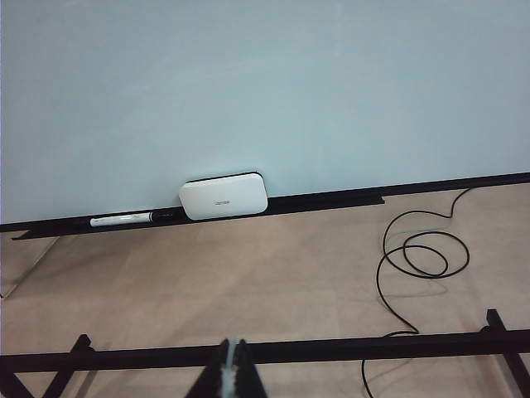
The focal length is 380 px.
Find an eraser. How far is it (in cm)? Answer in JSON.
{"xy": [224, 196], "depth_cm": 54.7}
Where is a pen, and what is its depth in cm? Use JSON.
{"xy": [125, 219], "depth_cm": 60.7}
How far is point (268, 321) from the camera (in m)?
1.254
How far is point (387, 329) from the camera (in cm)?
113.7
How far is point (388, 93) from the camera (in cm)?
47.6
